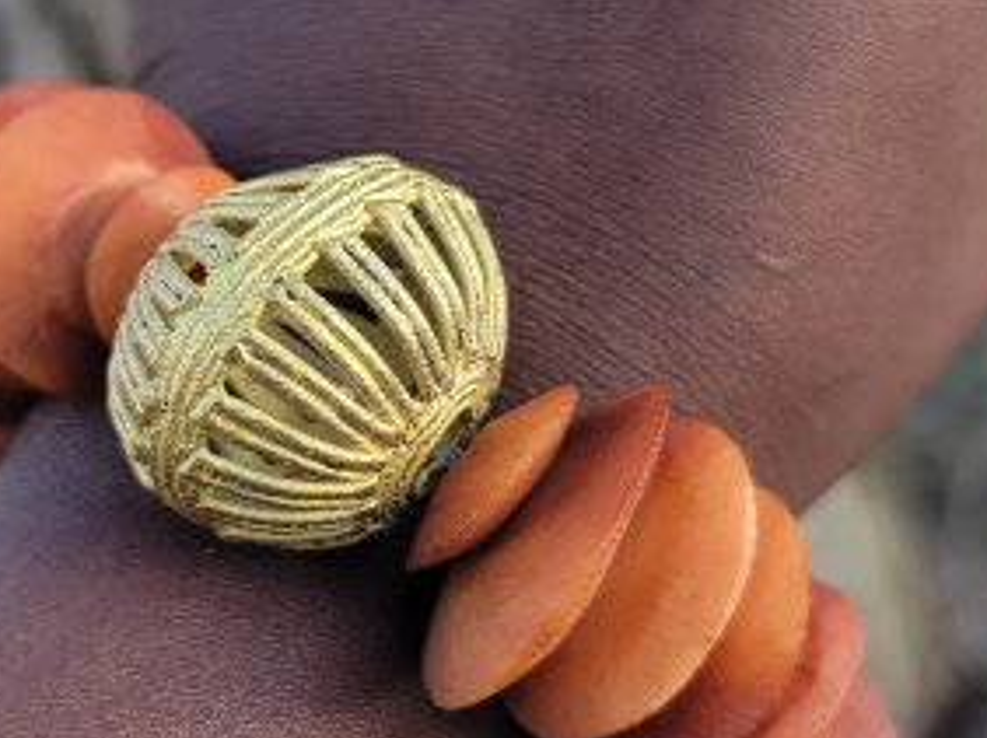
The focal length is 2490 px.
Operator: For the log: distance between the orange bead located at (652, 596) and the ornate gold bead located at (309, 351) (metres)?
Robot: 0.034 m
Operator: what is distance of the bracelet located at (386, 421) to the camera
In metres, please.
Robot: 0.204 m
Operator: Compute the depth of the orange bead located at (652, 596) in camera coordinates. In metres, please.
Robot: 0.200 m
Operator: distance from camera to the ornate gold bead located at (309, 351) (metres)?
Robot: 0.205 m
